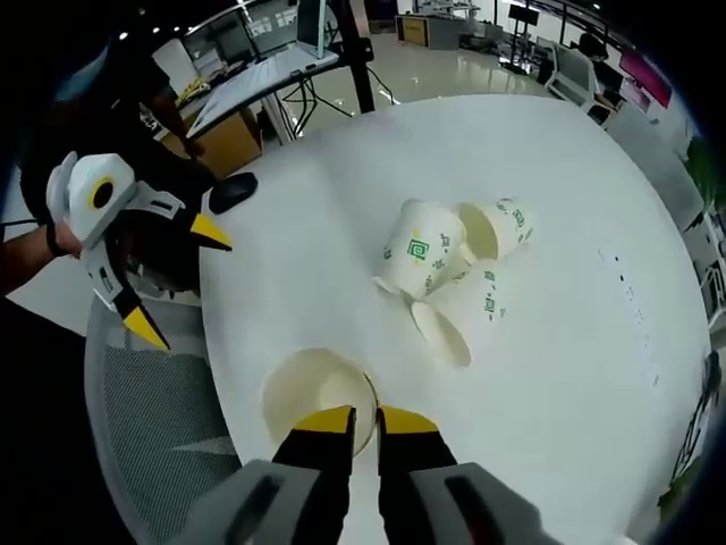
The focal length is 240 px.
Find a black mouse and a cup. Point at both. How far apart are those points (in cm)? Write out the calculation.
Black mouse: at (233, 190), depth ≈ 33.0 cm
Cup: at (429, 235), depth ≈ 19.8 cm
Offset in the image plane ≈ 30.2 cm
Depth offset = 33.0 − 19.8 = 13.2 cm
Total distance = √(offset in the image plane² + depth offset²) = √(30.2² + 13.2²) = 33.0 cm
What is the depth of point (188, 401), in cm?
23.3
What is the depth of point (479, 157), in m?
0.306
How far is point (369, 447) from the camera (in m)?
0.201
